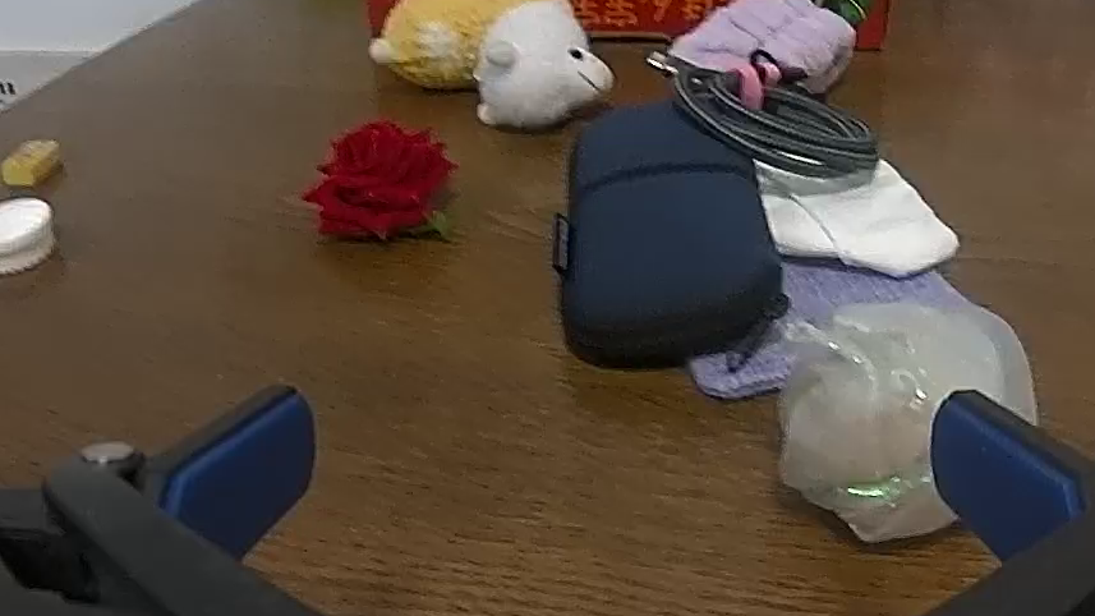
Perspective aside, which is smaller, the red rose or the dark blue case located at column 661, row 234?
red rose

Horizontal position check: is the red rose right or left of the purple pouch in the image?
left

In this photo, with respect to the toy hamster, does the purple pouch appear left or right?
right

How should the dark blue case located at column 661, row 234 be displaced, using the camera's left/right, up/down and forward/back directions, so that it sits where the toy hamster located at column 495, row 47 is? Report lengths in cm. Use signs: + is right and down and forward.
-7.3, -7.8, +13.2

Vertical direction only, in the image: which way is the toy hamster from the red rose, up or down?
up

